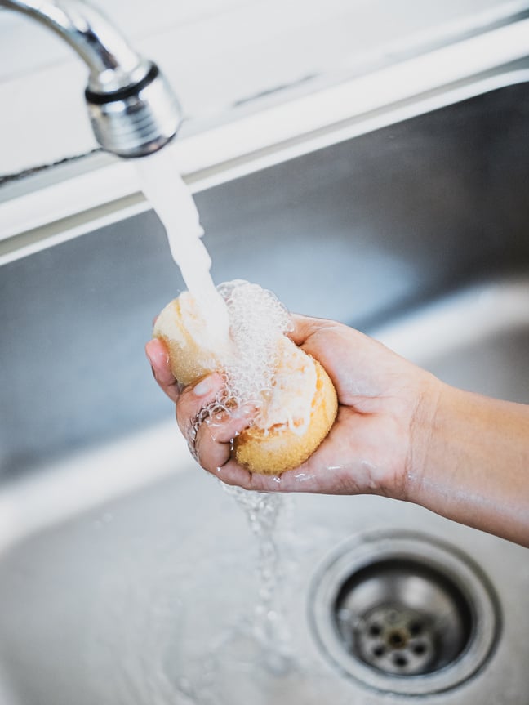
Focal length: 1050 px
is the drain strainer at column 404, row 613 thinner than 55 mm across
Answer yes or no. No.
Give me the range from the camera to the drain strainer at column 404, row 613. About 62 cm.
